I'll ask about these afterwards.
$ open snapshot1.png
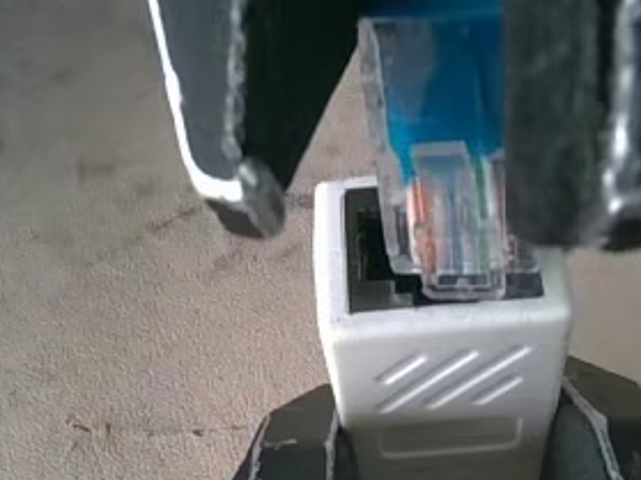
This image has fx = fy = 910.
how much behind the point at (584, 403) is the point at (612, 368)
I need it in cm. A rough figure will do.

3

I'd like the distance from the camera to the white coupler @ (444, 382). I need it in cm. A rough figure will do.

8

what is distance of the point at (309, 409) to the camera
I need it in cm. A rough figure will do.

8

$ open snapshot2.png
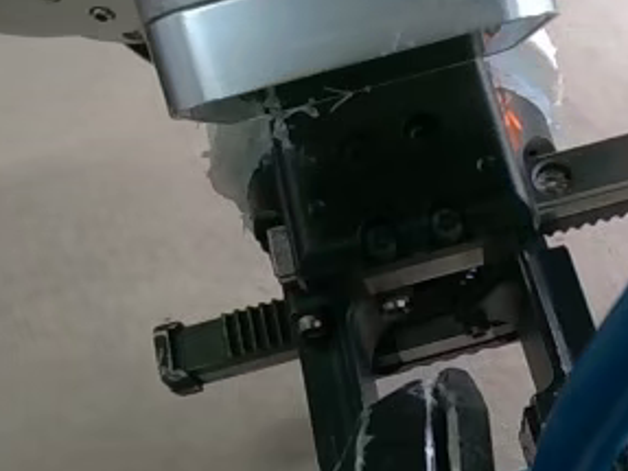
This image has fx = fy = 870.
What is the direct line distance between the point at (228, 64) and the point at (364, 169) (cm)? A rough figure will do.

4

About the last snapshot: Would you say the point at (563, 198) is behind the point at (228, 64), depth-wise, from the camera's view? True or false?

True.

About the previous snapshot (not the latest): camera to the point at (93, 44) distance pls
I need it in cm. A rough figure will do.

16

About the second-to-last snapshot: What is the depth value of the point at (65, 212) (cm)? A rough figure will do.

13

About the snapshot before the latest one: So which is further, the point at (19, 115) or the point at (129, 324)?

point at (19, 115)

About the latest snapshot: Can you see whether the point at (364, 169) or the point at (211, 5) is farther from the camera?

point at (364, 169)

